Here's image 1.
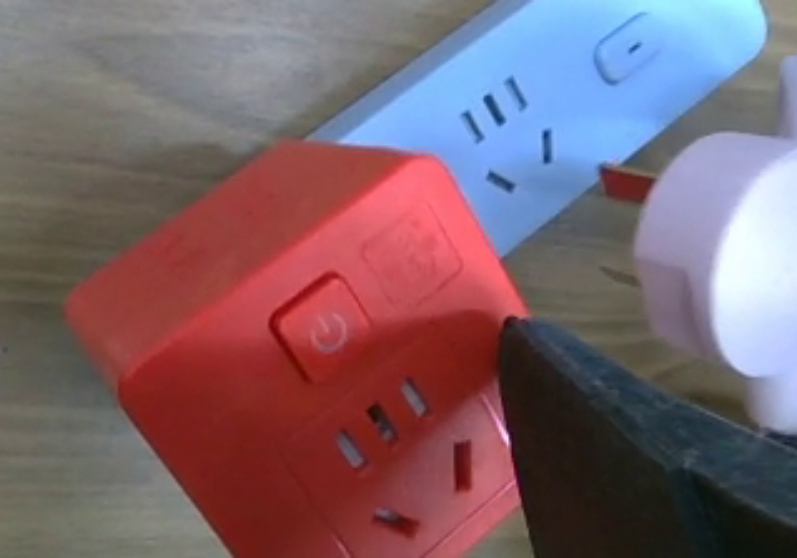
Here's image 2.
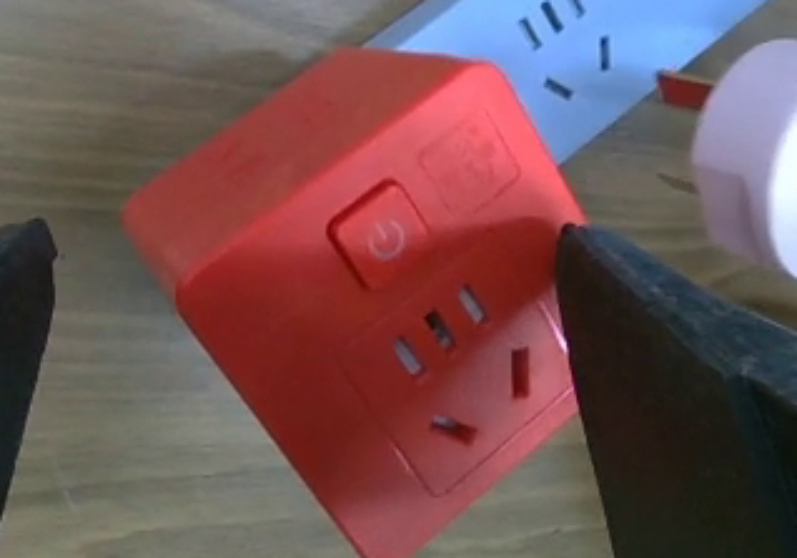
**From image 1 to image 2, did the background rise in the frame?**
yes

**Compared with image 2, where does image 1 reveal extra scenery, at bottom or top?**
top

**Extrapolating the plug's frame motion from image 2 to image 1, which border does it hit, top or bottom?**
bottom

